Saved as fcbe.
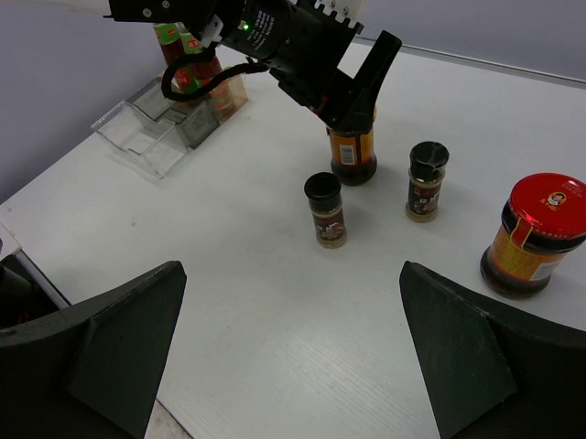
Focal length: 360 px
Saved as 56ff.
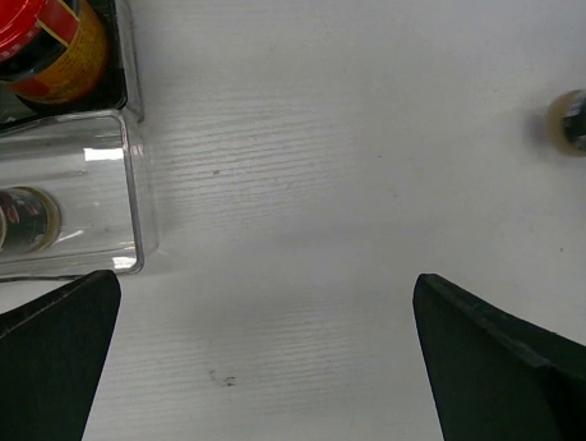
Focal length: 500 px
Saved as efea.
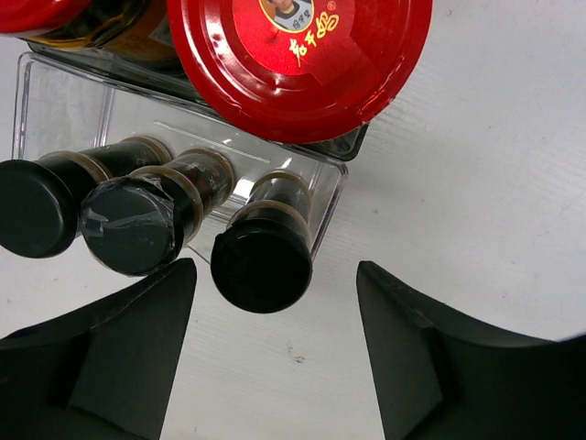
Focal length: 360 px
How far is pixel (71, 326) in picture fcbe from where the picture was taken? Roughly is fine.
8 cm
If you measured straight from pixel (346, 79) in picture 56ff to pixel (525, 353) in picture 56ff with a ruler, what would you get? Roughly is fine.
25 cm
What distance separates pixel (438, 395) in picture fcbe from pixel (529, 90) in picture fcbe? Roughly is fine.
62 cm
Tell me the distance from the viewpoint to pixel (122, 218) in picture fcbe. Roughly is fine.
57 cm
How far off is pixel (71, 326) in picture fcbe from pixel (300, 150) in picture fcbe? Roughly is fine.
52 cm
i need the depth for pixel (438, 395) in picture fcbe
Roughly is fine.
11 cm
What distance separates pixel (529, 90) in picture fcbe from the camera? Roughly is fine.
56 cm
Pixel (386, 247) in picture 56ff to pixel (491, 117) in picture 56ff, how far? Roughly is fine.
11 cm
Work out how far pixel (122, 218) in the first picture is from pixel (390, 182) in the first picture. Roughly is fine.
42 cm
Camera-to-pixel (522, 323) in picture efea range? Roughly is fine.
26 cm
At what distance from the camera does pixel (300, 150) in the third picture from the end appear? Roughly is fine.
58 cm
